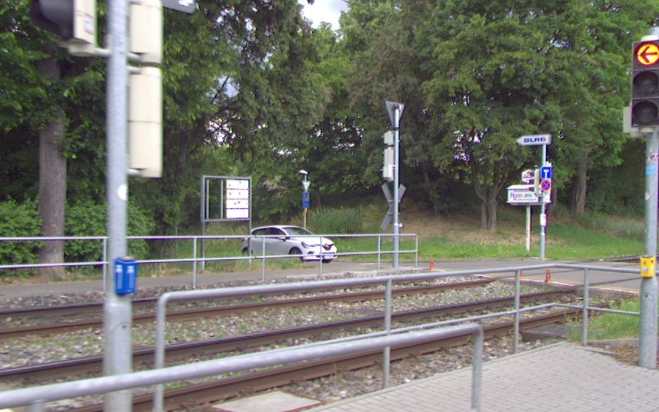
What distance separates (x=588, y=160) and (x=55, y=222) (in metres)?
34.0

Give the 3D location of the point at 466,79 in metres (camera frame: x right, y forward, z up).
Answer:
(5.87, 31.09, 5.30)

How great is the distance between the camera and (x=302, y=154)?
3928 cm

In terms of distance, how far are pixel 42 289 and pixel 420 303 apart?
254 inches

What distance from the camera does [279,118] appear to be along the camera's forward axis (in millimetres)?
20238

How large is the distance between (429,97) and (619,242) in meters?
11.4

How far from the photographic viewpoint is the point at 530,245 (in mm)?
28710

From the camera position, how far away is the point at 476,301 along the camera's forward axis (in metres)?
12.1

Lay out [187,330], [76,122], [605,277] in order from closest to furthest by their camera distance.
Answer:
[187,330] → [76,122] → [605,277]

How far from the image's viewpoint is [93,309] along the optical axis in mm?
10247

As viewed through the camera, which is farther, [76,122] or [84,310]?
[76,122]

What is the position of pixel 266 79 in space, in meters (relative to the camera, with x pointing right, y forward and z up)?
(-1.73, 18.60, 3.29)

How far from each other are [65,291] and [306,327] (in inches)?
188

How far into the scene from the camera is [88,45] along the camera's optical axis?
370cm

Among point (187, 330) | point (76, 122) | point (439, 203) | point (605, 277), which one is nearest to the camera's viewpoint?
point (187, 330)

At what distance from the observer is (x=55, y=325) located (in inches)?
330

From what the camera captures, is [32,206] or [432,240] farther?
[432,240]

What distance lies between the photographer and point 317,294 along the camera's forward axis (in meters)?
13.4

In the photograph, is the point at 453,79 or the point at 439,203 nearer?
the point at 453,79

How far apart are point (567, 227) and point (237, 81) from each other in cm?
2372

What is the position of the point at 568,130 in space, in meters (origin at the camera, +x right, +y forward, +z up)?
(10.92, 33.51, 3.36)

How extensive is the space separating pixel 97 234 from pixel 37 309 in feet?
15.1

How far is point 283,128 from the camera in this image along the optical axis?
20.3 m
